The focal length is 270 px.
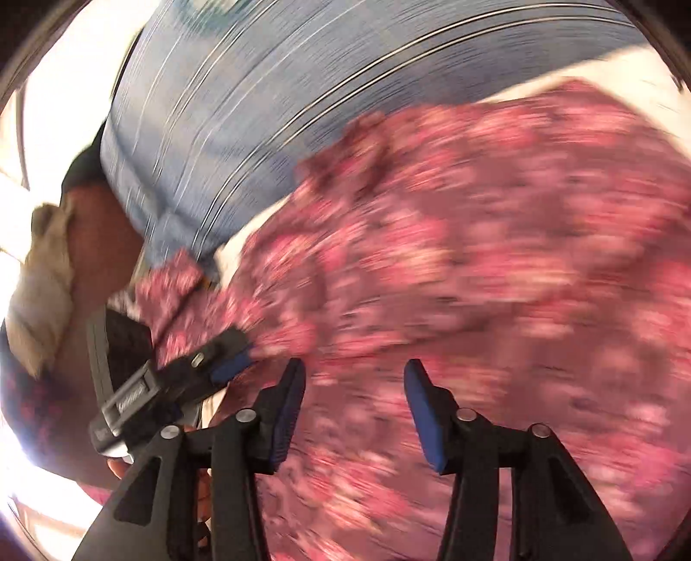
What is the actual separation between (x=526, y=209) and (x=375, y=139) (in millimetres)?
153

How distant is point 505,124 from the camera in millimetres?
165

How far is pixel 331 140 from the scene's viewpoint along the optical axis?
0.265 metres

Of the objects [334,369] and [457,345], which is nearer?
[457,345]

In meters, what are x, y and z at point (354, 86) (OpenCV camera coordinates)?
(0.005, -0.210, 0.208)

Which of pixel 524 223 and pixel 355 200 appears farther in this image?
pixel 355 200

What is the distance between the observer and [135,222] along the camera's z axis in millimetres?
428

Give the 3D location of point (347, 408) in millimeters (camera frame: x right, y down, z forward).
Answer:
(-1, 82, 181)

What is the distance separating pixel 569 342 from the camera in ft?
0.331

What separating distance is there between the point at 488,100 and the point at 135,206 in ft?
2.004

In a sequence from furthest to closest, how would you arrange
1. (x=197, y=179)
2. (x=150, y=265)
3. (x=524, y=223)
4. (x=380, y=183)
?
(x=150, y=265) > (x=197, y=179) > (x=380, y=183) > (x=524, y=223)

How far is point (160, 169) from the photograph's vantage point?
32.5 cm

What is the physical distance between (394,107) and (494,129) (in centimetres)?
10.6

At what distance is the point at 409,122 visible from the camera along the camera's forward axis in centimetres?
20.9

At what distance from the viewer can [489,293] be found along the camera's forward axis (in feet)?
0.453

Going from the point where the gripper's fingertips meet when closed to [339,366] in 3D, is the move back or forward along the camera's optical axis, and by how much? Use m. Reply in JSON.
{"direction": "forward", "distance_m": 0.070}

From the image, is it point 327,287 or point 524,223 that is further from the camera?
point 327,287

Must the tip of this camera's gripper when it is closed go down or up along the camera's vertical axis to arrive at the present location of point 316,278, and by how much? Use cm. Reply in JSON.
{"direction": "up", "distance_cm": 5.1}

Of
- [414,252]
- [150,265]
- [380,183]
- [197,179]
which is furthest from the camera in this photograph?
[150,265]

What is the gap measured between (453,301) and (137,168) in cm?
52.6

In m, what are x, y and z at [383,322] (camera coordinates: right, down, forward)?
(0.023, 0.018, 0.177)

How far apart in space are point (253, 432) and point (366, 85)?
0.289m

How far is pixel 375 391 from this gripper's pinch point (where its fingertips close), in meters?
0.053

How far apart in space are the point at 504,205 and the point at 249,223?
36.0 centimetres

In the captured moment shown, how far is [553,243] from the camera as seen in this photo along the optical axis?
0.121 metres

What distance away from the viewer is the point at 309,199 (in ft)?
0.882

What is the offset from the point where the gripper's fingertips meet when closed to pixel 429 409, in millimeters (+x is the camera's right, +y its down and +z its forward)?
(26, 2, -48)
